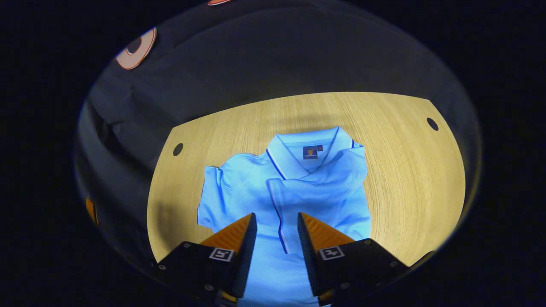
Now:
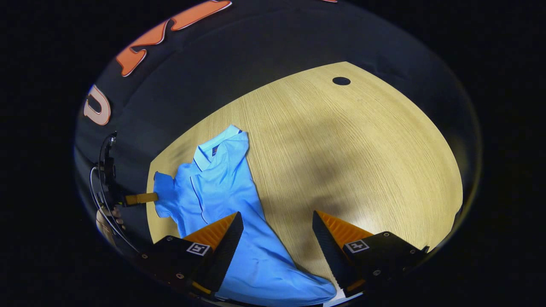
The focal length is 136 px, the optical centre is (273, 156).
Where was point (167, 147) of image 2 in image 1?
[205, 116]
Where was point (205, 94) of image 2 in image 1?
[304, 70]
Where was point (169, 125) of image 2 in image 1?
[227, 89]
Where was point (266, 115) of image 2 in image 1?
[380, 133]
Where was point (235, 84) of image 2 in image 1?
[343, 76]
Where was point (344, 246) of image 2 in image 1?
on the gripper
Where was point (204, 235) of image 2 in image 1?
on the gripper
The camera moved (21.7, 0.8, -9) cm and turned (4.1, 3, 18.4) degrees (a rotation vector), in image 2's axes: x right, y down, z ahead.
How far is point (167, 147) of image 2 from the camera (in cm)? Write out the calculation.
Same point in image 1: (205, 116)
Lens distortion: too large to triangulate
Estimated depth ≈ 52.3 cm
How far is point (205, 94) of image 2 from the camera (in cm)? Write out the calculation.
Same point in image 1: (304, 70)
Lens distortion: too large to triangulate
Estimated depth ≈ 37.8 cm
